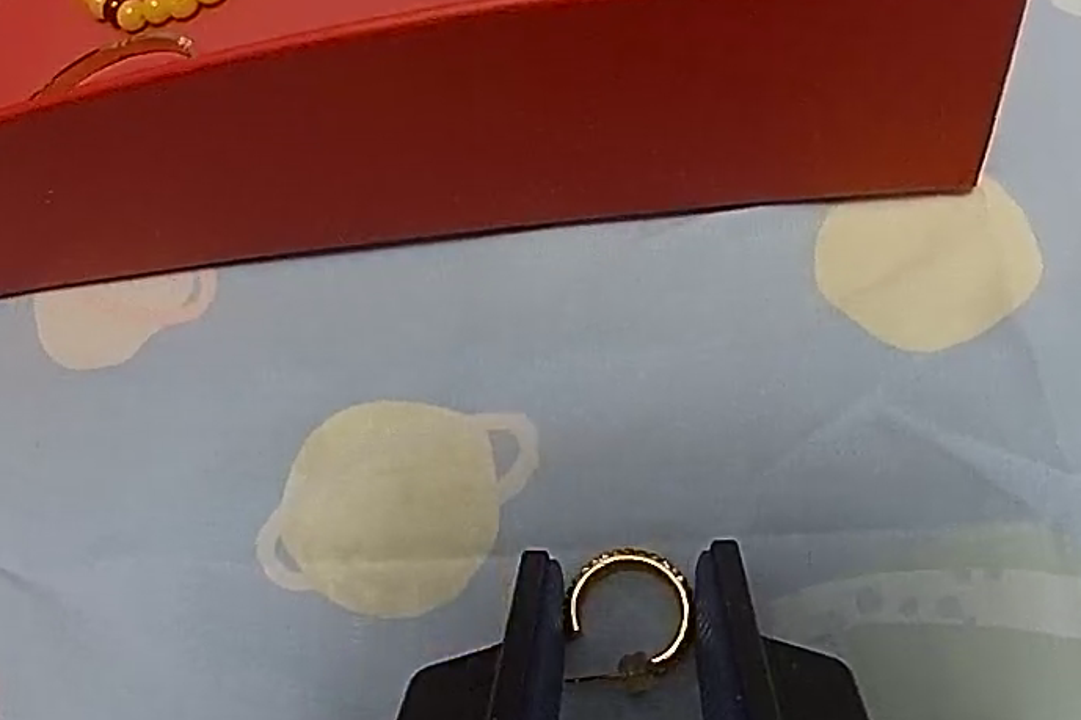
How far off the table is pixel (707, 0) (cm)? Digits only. 4.7
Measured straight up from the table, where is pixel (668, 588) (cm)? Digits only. 0.0
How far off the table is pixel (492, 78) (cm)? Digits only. 3.8
